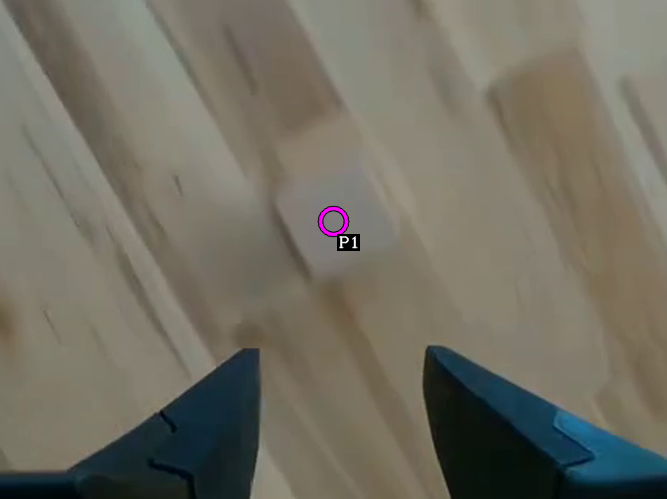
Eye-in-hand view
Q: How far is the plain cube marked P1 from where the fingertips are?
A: 3.4 in
